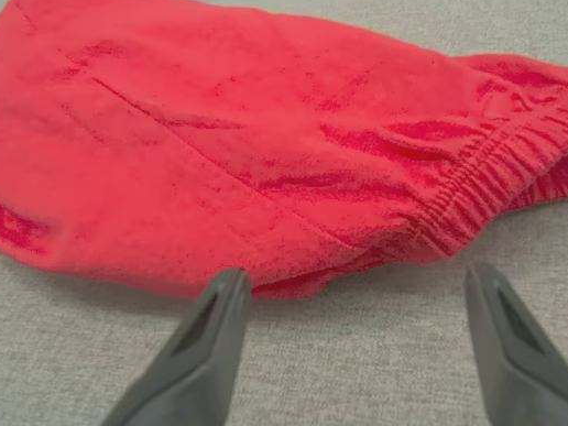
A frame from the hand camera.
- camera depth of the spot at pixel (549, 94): 16 centimeters
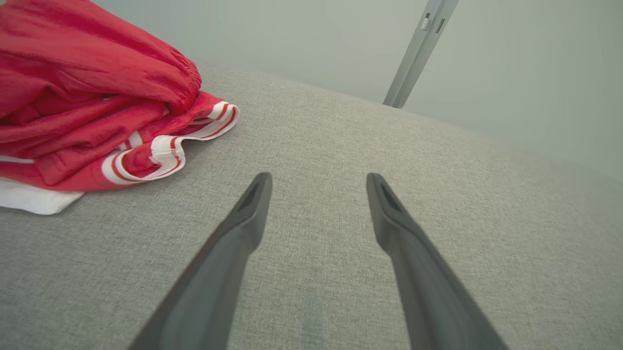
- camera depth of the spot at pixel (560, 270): 20 centimeters
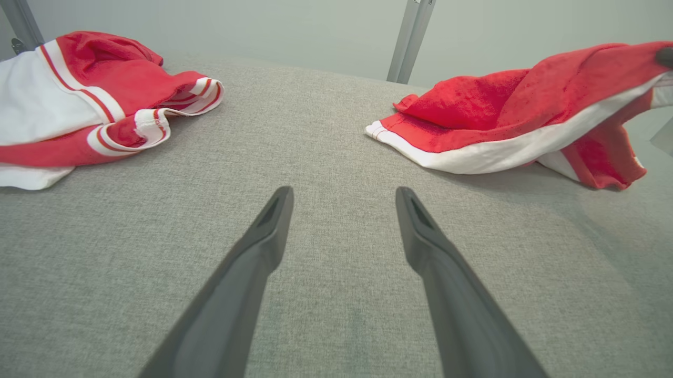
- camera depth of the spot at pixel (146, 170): 18 centimeters
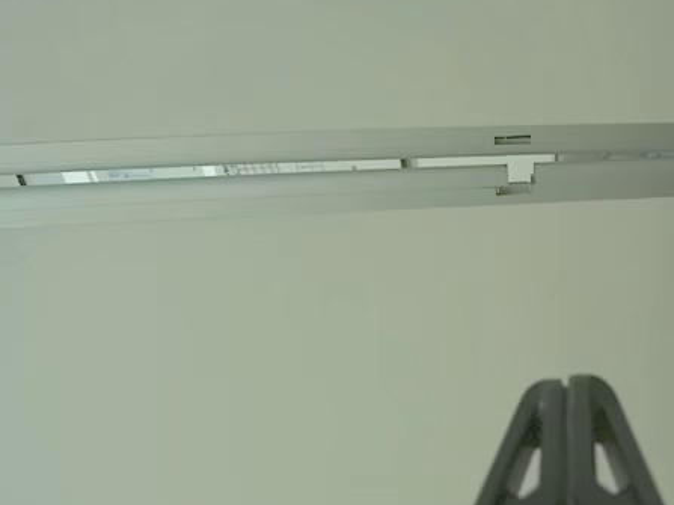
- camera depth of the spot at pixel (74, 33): 69 centimeters
